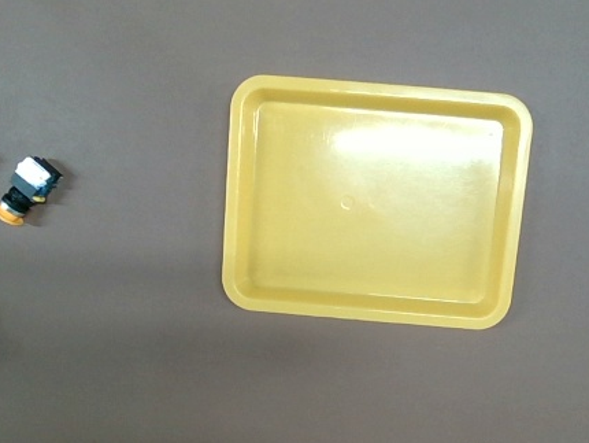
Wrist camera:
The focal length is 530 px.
> At which pixel can you see a yellow tray, and how far away, in inches?
(374, 202), 24.3 inches
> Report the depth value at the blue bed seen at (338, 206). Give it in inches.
Not in this picture.
> How far back from the lens is the spot at (586, 103)? Give it in inches.
22.7 inches.
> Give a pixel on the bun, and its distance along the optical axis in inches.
Bun not visible.
